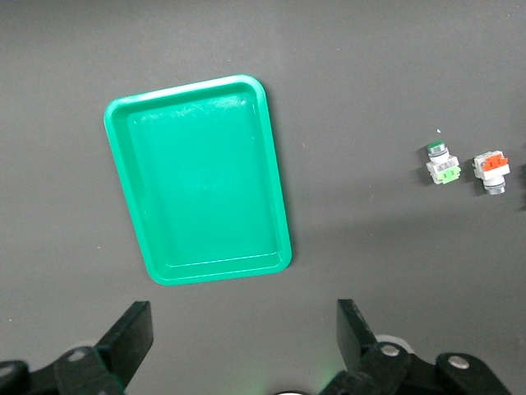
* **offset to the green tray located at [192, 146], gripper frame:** 113mm left, 121mm up, 385mm forward
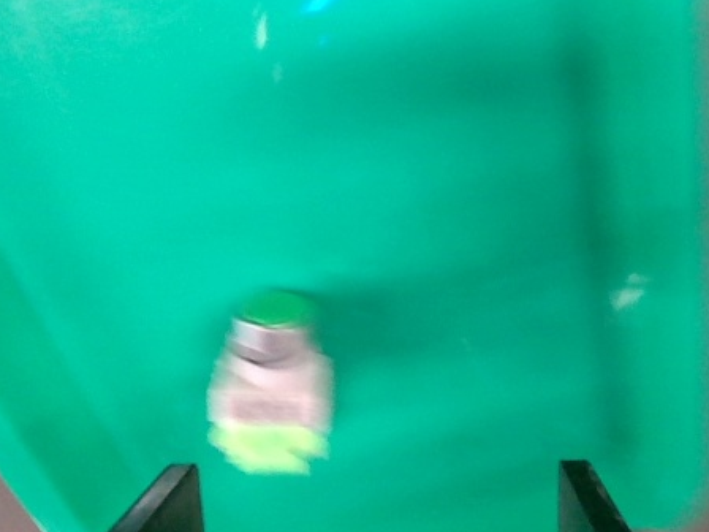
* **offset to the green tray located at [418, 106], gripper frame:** 9mm right, 114mm up, 56mm forward
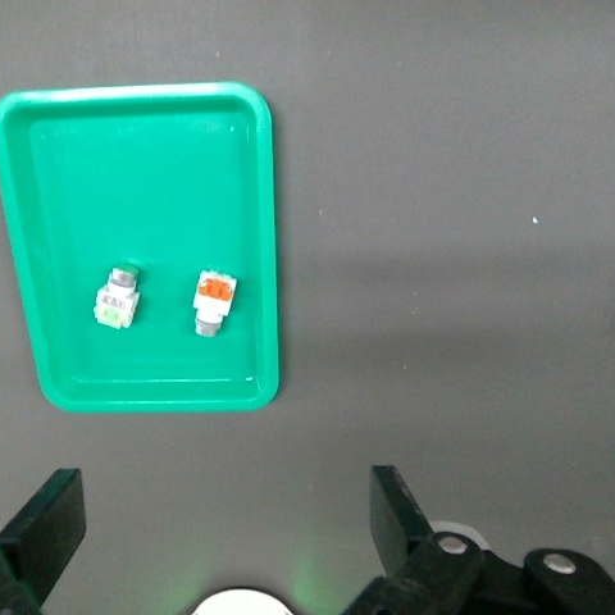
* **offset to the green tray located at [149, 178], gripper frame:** 101mm left, 167mm up, 348mm forward
